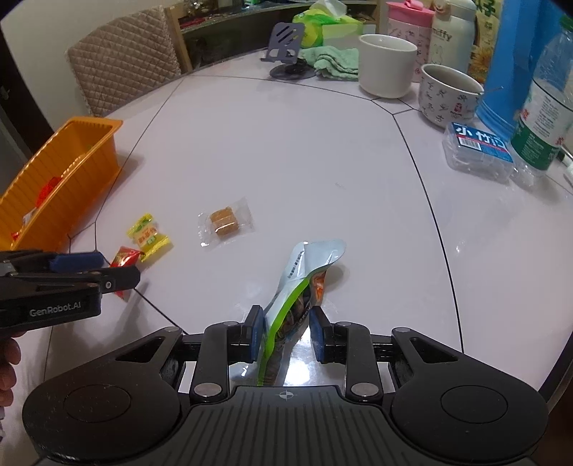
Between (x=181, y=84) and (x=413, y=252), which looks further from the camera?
(x=181, y=84)

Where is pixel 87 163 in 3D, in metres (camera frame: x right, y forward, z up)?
(-0.233, 0.236, 0.098)

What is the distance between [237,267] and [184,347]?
12.9cm

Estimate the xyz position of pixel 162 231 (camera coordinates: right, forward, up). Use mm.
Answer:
(-122, 241, 16)

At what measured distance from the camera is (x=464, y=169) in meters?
0.244

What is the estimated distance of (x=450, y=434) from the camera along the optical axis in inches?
1.43

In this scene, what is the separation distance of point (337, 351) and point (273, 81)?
432 mm

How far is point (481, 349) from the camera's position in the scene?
155 mm

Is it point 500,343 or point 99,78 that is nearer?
point 500,343

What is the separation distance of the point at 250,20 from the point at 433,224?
1398 millimetres

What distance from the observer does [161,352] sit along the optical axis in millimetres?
71

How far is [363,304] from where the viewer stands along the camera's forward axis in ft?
0.615

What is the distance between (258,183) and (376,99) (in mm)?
230

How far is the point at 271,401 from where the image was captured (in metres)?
0.054

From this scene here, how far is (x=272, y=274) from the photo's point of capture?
208mm

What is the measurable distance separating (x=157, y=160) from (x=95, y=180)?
88 millimetres

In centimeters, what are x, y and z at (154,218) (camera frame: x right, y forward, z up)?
(-13.6, 25.1, 3.0)

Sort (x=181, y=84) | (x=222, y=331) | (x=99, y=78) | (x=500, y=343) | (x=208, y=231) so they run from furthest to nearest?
(x=99, y=78) > (x=181, y=84) > (x=208, y=231) > (x=500, y=343) > (x=222, y=331)

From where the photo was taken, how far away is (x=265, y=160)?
27.7 cm

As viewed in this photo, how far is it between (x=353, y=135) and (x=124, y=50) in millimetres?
1036

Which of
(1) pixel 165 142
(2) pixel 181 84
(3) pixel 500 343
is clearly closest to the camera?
(3) pixel 500 343

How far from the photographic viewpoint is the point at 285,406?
0.171 ft

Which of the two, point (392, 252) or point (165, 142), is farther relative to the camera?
point (165, 142)
